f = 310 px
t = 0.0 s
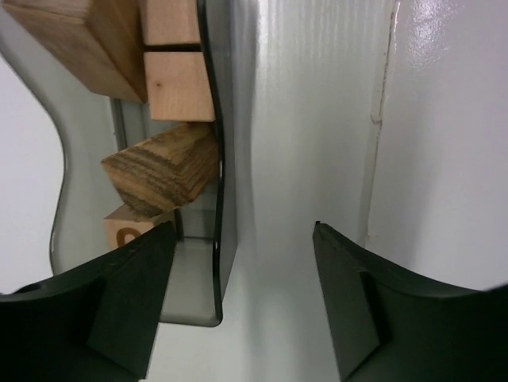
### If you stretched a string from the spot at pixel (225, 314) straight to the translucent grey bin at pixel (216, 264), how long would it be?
approx. 9.5 cm

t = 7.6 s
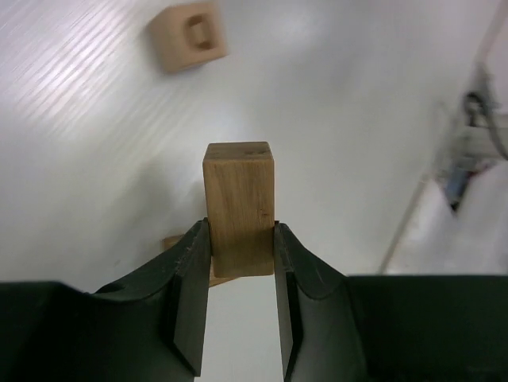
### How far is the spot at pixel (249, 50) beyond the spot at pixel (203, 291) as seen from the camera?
approx. 9.8 cm

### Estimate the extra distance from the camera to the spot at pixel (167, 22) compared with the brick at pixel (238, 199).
approx. 2.5 cm

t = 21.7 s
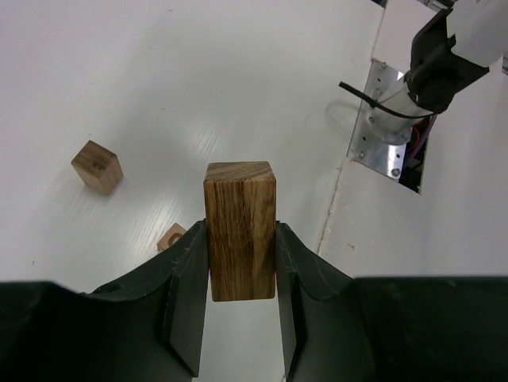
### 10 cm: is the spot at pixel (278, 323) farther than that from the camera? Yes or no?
yes

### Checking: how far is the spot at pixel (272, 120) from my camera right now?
approx. 43.3 cm

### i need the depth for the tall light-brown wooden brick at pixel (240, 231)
approx. 13.6 cm

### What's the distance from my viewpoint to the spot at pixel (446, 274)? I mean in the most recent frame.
approx. 43.0 cm

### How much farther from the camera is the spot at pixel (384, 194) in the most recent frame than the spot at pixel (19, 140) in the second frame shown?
29.2 cm

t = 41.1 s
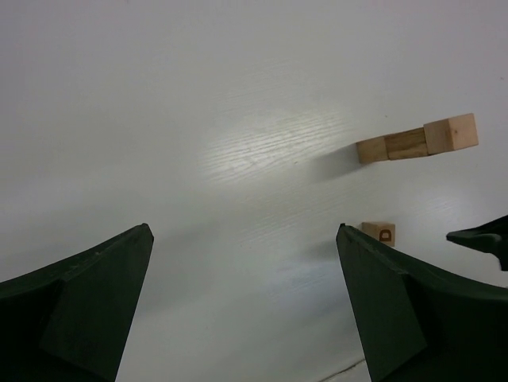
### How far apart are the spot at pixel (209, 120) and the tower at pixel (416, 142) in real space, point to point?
approx. 22.6 cm

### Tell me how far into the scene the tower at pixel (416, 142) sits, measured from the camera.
approx. 31.1 cm

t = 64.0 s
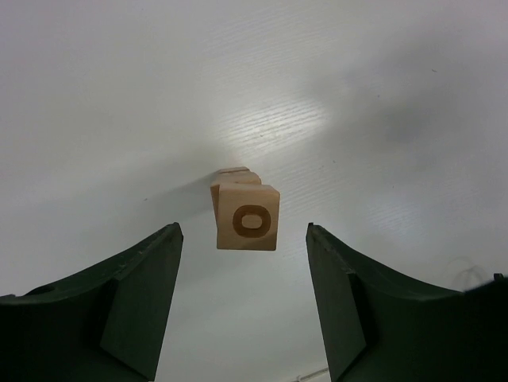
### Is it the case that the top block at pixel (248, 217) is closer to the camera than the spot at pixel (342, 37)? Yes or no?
yes

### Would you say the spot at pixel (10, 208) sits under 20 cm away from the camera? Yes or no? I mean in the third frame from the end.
no

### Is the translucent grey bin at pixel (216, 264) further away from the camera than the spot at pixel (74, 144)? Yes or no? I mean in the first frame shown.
no

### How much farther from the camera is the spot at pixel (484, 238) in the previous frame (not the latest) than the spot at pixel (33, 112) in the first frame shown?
7.7 cm

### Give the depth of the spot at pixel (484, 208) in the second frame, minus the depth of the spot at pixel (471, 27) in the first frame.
42.0 cm

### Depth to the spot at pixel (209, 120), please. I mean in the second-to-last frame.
approx. 36.5 cm

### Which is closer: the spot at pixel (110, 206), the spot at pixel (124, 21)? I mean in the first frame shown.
the spot at pixel (124, 21)

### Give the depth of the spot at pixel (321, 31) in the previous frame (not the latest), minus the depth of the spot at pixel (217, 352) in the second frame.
15.7 cm

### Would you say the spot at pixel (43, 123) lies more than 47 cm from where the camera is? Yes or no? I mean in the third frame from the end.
no

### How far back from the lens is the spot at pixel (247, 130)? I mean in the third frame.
approx. 41.7 cm

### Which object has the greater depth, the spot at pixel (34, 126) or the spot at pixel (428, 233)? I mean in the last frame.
the spot at pixel (428, 233)

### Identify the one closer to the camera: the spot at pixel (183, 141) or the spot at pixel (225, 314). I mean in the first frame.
the spot at pixel (183, 141)

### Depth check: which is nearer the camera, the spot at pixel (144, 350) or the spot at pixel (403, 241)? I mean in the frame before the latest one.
the spot at pixel (144, 350)

